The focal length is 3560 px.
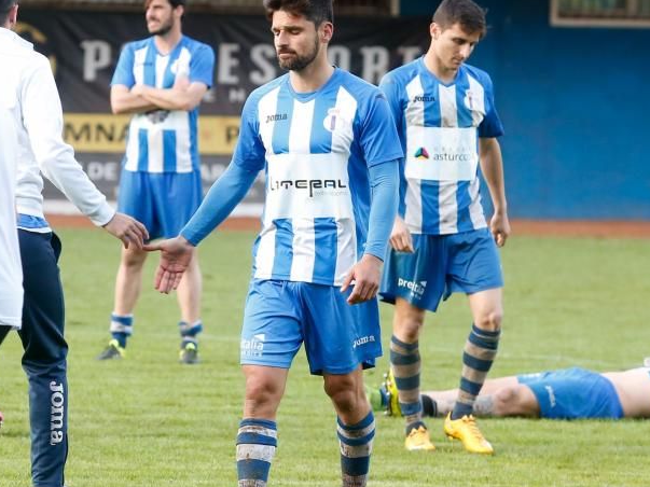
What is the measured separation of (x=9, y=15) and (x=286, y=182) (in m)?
1.23

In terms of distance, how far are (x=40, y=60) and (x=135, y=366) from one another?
10.2m

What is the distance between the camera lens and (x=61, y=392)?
44.2ft

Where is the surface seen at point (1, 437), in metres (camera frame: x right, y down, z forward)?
(-1.60, 0.96, 17.55)

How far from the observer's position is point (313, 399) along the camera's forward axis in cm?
2113

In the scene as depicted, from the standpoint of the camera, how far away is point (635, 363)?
81.6 feet

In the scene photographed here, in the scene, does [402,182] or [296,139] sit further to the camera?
[402,182]

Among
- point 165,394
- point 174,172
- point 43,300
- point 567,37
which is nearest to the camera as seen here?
point 43,300

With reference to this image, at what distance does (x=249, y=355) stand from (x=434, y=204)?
506cm

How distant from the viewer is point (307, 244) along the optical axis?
518 inches

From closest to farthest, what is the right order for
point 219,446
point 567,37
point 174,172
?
point 219,446, point 174,172, point 567,37

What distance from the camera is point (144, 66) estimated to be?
2525cm

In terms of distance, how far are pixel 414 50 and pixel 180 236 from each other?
129ft

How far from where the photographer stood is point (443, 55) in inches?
684

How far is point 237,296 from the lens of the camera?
109 feet

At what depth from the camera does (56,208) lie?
51938 millimetres

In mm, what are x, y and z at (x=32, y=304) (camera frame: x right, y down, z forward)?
(-1078, 225, 13112)

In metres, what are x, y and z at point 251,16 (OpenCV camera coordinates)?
(-1.08, -3.34, 52.41)

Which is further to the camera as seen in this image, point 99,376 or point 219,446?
point 99,376

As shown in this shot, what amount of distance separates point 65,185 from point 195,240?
1.04m

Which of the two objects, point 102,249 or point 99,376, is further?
point 102,249

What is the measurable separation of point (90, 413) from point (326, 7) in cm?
674

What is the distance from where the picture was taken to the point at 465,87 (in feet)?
58.8
